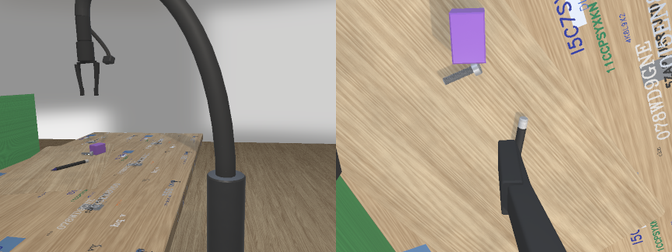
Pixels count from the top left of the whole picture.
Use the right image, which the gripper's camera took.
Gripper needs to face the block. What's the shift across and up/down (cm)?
right 1.2, up 0.9
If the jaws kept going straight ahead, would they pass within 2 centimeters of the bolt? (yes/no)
No
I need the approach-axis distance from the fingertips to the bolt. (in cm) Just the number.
19.0
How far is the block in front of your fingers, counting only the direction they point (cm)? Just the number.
16.8
